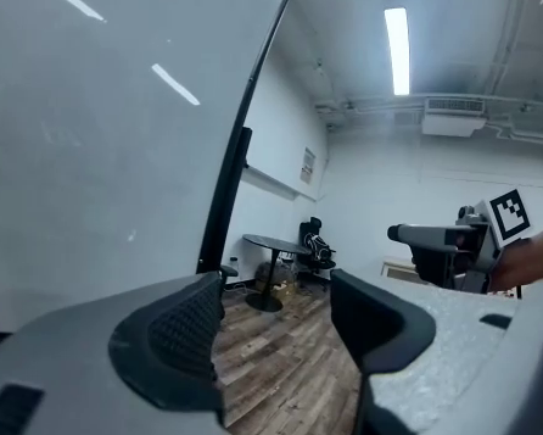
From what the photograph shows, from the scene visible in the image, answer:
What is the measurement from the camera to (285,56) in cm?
198.3

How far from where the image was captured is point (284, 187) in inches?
110.29

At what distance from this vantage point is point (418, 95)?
1.820 meters

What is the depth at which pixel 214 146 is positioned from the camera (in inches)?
9.88

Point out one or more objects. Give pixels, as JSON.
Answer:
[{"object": "whiteboard", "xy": [68, 93]}]

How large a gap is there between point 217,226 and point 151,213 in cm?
11.3

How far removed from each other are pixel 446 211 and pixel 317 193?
2.459 metres

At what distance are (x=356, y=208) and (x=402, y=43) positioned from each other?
2.772 meters

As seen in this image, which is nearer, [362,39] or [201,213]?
[201,213]

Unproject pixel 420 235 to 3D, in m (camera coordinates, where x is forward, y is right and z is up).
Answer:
(0.194, 0.186, -0.029)

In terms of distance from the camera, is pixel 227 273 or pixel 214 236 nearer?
pixel 214 236

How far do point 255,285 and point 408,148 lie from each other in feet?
11.934

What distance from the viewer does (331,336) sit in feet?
5.695

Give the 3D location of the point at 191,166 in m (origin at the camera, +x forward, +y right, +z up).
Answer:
(0.227, -0.107, 0.065)

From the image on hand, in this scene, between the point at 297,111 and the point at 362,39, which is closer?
the point at 362,39

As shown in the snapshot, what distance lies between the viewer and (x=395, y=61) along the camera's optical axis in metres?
1.336

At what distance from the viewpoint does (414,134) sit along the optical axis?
2.731 m

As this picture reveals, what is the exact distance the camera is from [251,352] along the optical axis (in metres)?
1.336
